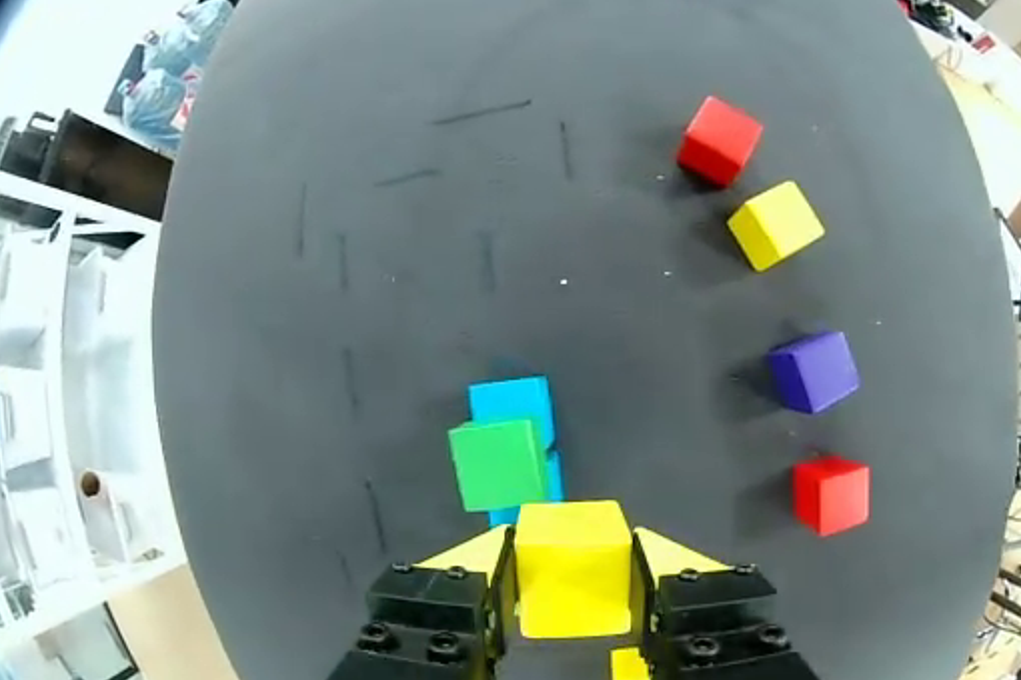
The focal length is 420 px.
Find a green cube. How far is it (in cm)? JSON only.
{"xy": [501, 465], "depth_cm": 14.2}
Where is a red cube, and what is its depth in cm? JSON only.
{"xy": [719, 139], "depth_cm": 16.5}
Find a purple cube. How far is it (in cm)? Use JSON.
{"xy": [813, 369], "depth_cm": 16.5}
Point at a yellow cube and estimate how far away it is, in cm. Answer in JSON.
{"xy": [773, 225], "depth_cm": 16.5}
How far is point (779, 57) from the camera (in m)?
0.194
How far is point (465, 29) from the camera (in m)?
0.202
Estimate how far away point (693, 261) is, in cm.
19.7
